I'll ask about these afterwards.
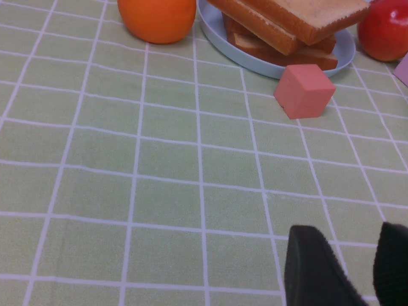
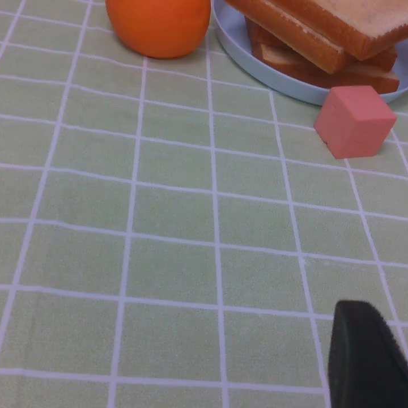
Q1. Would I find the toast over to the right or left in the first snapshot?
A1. right

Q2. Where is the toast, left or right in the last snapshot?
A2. right

